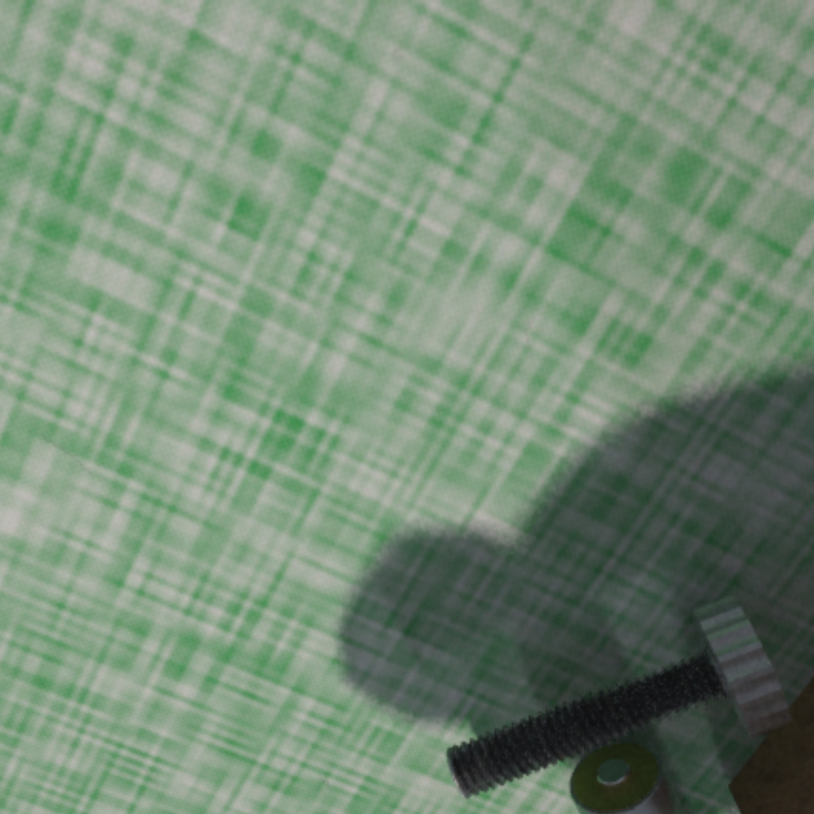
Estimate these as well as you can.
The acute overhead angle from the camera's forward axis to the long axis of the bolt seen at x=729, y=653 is 68°.
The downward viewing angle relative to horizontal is 70°.
